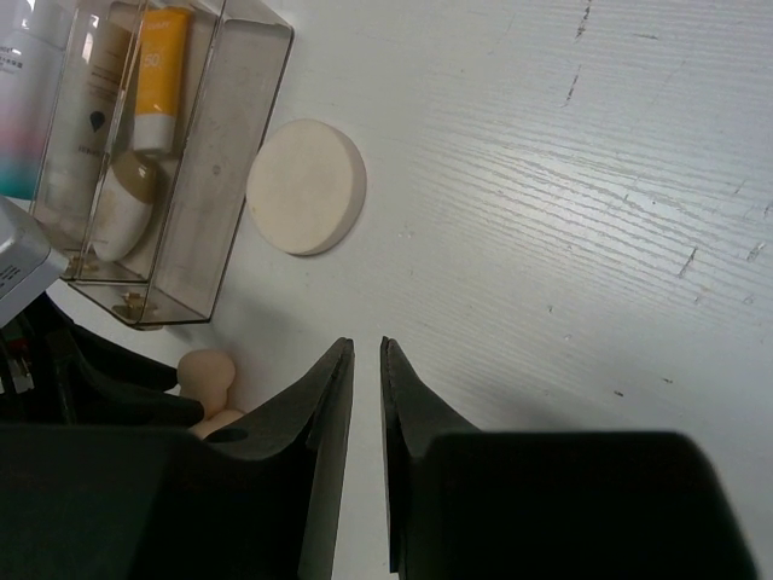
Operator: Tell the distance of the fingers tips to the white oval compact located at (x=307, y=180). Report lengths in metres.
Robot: 0.185 metres from the fingertips.
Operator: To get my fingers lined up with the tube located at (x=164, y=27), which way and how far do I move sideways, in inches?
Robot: Should be 6.7 inches left.
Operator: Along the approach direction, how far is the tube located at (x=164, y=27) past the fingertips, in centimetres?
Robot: Approximately 31.3 centimetres.
